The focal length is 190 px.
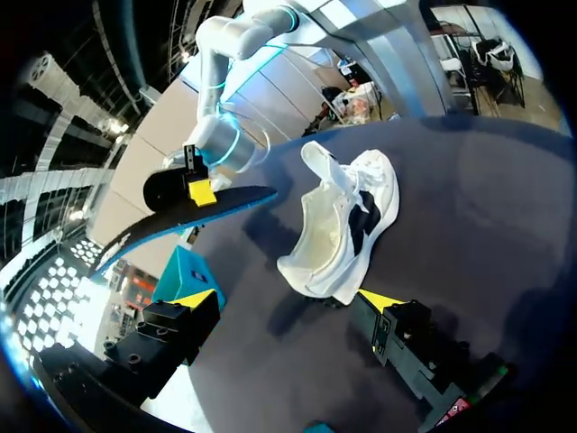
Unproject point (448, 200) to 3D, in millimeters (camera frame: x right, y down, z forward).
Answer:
(253, -32, 218)

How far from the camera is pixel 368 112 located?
1.821 meters

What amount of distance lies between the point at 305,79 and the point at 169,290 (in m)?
3.002

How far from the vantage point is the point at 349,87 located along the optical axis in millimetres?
2260

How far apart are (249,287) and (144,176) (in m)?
2.223

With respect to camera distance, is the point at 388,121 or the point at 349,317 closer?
the point at 349,317

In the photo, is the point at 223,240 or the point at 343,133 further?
the point at 223,240

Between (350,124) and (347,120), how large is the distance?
8.5cm

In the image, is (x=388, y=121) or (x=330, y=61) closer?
(x=388, y=121)

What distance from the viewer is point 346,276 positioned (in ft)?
0.823

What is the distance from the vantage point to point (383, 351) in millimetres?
65

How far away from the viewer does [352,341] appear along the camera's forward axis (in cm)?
22.2

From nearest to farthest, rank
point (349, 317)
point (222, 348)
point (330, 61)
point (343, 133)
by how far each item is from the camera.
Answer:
point (349, 317)
point (222, 348)
point (343, 133)
point (330, 61)

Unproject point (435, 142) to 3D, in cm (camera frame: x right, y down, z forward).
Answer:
(30.2, -16.0, 27.5)

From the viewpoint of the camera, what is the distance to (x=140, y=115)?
388.8 centimetres

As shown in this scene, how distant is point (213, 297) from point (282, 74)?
290.0 cm

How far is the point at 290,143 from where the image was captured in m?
0.786

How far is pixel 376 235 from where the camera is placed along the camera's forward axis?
0.275 metres

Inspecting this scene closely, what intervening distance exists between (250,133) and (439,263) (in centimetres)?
240.5

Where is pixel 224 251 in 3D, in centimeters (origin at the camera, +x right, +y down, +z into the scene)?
(-23.2, 11.1, 66.8)

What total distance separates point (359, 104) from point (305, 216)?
221.5 cm

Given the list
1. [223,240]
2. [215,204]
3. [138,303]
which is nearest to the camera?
[215,204]

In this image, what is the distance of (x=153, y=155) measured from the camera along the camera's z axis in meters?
1.760
